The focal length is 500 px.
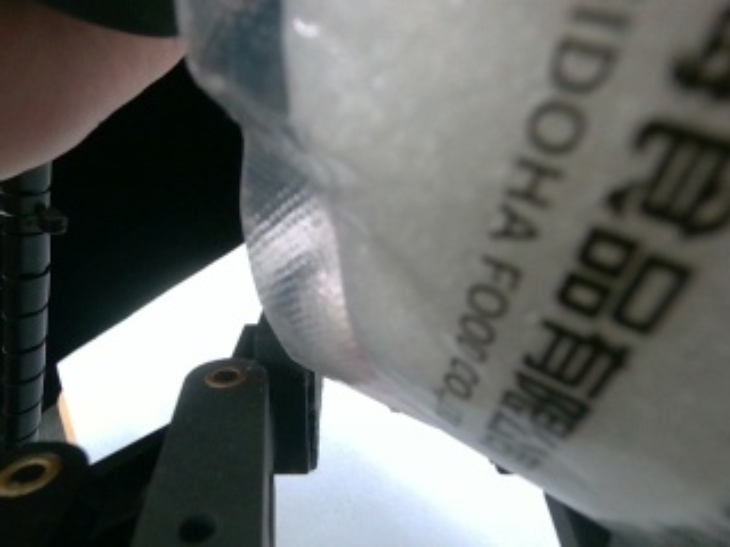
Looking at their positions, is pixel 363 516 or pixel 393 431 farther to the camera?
pixel 393 431

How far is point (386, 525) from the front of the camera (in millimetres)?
228

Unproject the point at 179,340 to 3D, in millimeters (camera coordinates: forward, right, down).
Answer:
(359, -137, 49)

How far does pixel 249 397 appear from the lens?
0.250 feet

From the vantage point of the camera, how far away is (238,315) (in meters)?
0.361

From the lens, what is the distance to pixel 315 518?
0.239 metres

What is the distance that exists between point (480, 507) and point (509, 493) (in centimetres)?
1.5

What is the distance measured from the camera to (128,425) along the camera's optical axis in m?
0.316

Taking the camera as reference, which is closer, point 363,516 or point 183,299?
point 363,516

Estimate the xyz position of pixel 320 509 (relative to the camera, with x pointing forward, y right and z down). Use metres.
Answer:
(0.242, -0.022, 0.116)

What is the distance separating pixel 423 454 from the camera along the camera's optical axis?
0.247m

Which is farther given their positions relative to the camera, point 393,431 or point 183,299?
point 183,299

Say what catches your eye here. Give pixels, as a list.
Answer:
- packet (550,229)

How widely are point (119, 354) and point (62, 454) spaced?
33.4 cm

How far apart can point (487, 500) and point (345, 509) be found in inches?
2.63

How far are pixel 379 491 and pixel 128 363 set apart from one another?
21.9 cm

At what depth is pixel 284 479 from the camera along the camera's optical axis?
0.259 metres

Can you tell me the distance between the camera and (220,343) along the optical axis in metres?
0.346
